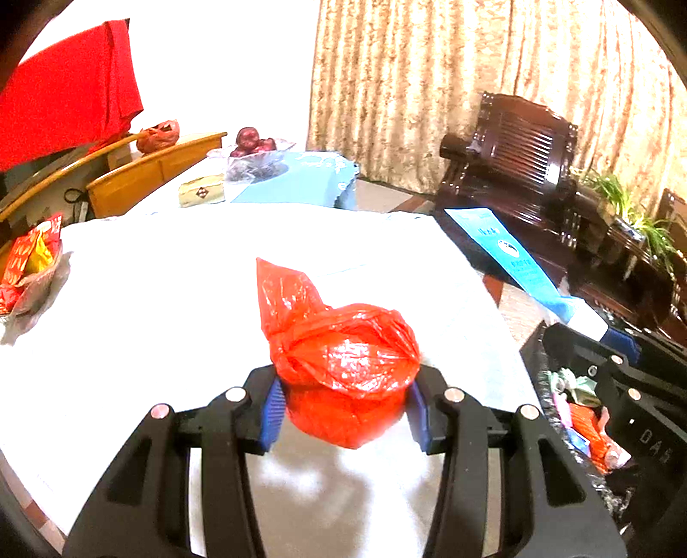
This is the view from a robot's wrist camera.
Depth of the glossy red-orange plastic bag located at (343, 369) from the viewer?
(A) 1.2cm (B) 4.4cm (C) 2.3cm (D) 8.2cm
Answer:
D
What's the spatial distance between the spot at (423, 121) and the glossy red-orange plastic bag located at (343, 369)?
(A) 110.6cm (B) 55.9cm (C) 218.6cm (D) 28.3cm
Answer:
C
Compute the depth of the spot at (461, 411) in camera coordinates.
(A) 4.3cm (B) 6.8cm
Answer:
B
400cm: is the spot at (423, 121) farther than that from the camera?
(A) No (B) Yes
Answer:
A
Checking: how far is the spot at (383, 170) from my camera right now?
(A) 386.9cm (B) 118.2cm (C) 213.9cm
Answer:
C
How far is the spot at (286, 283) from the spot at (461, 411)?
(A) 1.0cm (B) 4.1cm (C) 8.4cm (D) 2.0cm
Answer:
C
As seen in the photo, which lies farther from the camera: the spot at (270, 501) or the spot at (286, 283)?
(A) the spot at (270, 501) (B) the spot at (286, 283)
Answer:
A
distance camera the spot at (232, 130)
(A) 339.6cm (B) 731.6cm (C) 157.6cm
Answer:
C
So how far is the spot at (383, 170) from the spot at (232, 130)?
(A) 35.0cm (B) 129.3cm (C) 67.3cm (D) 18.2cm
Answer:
B
